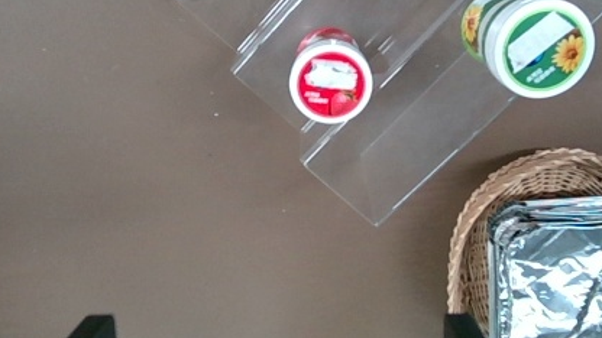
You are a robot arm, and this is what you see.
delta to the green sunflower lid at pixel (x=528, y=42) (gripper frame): Right by 0.121m, up by 0.079m, forward by 0.152m
